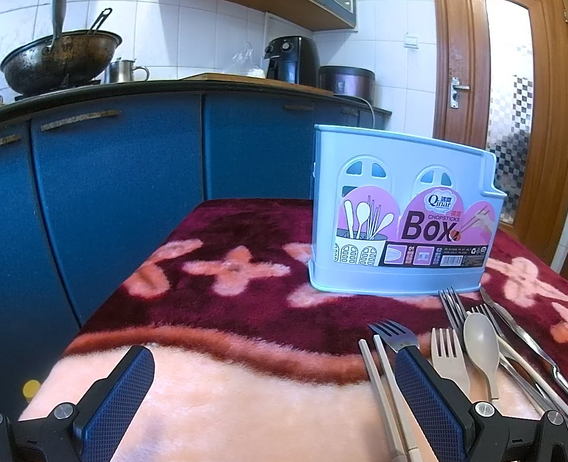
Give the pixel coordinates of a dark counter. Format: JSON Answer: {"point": [170, 86]}
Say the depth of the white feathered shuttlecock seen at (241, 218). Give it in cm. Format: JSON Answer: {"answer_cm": null}
